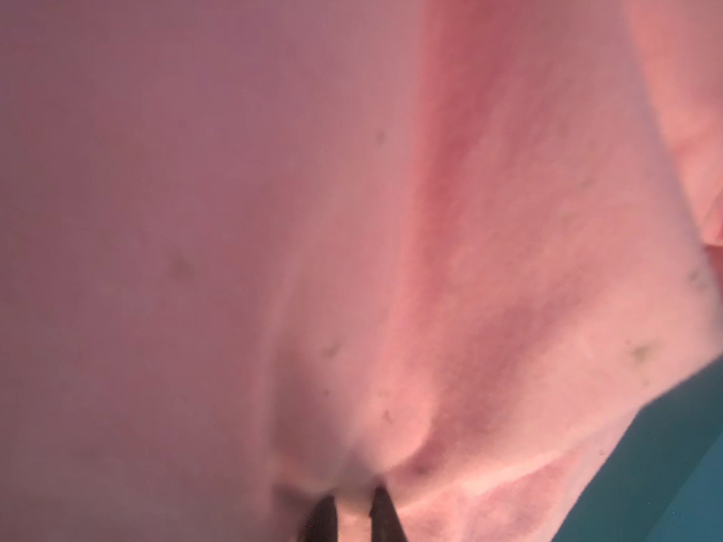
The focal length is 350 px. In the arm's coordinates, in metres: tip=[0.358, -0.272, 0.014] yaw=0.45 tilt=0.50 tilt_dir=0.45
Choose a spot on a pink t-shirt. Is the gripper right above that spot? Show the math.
Pink t-shirt: pixel (463, 147)
Spot straight below the gripper: (349, 475)
Error right in the image ≈ 0.012 m
Error up in the image ≈ 0.081 m
Image right, in the arm's axes = (cos(yaw), sin(yaw)) = (cos(0.45), sin(0.45)) = (0.900, 0.435)
Image up, in the arm's axes = (-sin(yaw), cos(yaw)) = (-0.435, 0.900)
Move = error right × image right + error up × image up = 0.012 × (0.900, 0.435) + 0.081 × (-0.435, 0.900) = (-0.024, 0.078) m
Goal = tip + move = (0.358, -0.272) + (-0.024, 0.078) = (0.334, -0.194) m
Distance to move = √((-0.024)² + 0.078²) = 0.082 m
Lined up (within 0.02 m)? 0.082 ≥ 0.02, so no
